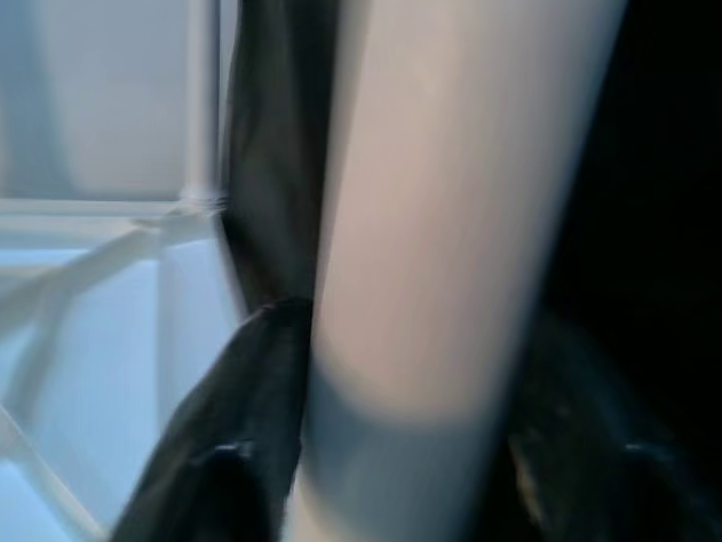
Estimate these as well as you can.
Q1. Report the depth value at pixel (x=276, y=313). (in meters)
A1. Estimated at 0.083 m.

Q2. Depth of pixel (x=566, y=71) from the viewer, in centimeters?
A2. The depth is 6.2 cm.

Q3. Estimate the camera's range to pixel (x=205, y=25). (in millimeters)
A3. Looks like 486 mm.

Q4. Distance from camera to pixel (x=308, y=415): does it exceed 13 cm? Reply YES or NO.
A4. NO

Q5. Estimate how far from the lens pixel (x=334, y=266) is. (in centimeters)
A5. 7.4 cm.

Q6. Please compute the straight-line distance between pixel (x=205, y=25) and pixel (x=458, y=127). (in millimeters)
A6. Approximately 517 mm.

